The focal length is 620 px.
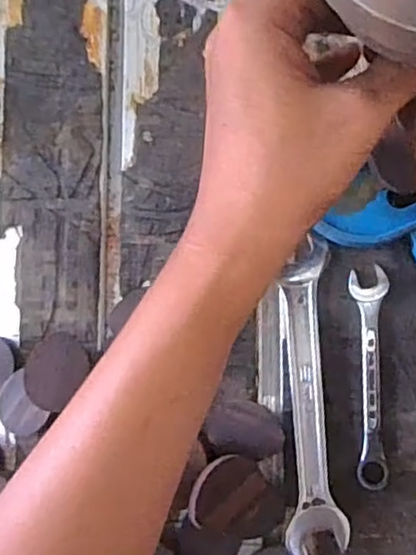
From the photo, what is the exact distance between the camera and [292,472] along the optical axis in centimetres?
35.7

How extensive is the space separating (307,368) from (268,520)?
9.5 centimetres

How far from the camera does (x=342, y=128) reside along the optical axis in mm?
221

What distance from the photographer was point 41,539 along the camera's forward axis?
245mm

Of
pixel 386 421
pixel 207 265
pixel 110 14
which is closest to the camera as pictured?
pixel 207 265

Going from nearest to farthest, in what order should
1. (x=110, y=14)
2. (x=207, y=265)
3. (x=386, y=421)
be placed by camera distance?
(x=207, y=265), (x=386, y=421), (x=110, y=14)

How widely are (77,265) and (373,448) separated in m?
0.213

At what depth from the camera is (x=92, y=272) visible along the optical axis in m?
0.402

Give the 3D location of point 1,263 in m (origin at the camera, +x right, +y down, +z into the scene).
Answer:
(-0.126, -0.008, 0.416)

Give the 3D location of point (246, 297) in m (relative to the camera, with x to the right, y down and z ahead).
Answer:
(0.016, 0.008, 0.241)

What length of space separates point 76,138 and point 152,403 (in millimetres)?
231

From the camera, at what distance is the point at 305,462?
0.352 meters

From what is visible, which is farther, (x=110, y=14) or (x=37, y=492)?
(x=110, y=14)

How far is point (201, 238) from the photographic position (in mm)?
239

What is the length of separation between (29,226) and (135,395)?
8.16 inches

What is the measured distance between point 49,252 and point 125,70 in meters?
0.127

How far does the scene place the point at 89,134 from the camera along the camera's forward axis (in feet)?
1.368

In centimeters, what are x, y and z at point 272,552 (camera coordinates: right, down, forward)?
(3.9, 16.5, 36.2)

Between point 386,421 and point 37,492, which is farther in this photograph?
point 386,421

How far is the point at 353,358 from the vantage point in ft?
1.192

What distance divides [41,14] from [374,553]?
399 millimetres

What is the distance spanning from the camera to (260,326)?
38.2 cm
